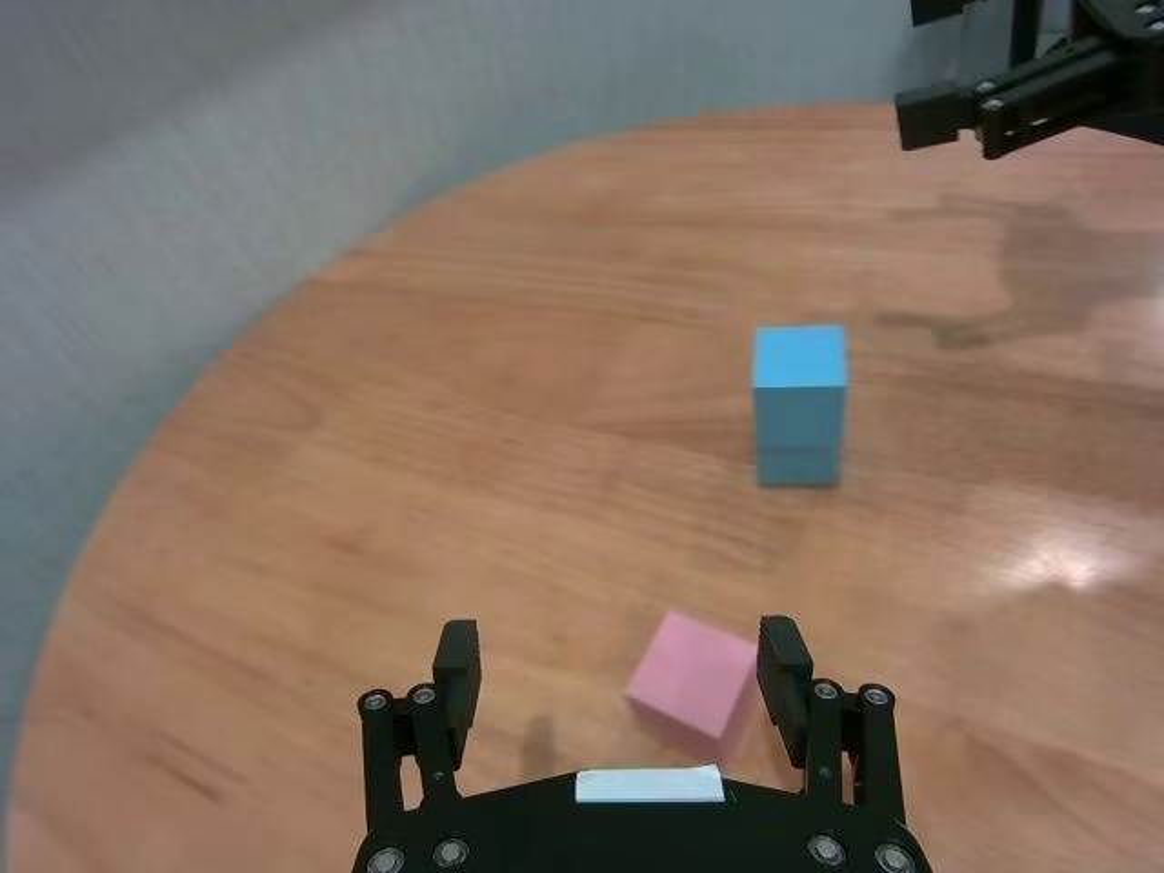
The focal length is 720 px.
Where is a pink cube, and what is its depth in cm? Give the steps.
Pixel: (693, 682)
Edges: (671, 740), (717, 629)
Apparent size = √((717 − 671)² + (740 − 629)²) = 120 px
Actual size ≈ 3.5 cm
Distance = focal length × actual size / apparent size = 720 × 3.5 / 120 = 21.0 cm
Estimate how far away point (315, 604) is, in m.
0.293
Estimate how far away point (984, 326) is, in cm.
31.1
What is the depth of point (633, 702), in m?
0.210
